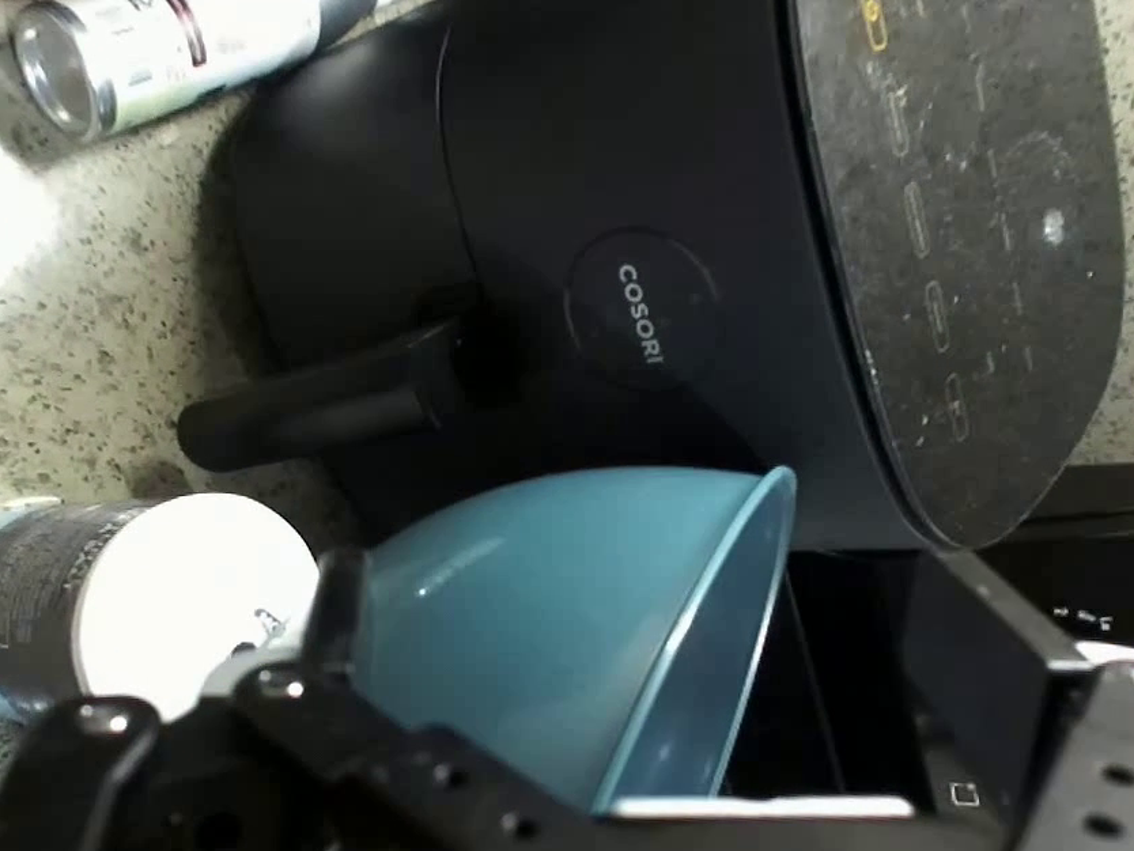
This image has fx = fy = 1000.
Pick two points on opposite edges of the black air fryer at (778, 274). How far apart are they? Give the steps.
Real size ≈ 38.6 cm
Opposite edges: (250, 274), (1122, 274)
Size in the image = 1122 - 250 = 872 px
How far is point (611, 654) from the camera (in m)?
0.198
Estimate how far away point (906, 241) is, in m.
0.309
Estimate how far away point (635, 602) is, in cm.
20.7
